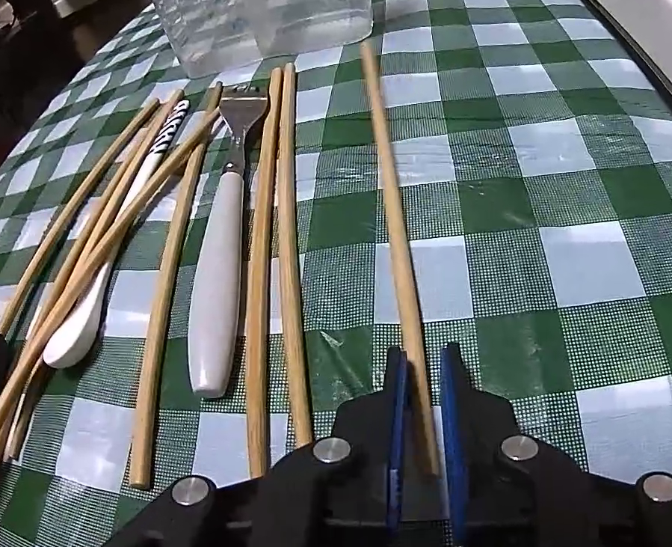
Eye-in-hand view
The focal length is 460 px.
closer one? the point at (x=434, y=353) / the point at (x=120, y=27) The point at (x=434, y=353)
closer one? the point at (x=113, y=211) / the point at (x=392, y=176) The point at (x=392, y=176)
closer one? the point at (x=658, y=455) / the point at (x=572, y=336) The point at (x=658, y=455)
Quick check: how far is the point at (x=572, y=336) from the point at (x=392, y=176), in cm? 9.5 cm
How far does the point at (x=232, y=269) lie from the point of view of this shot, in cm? 16.3 cm
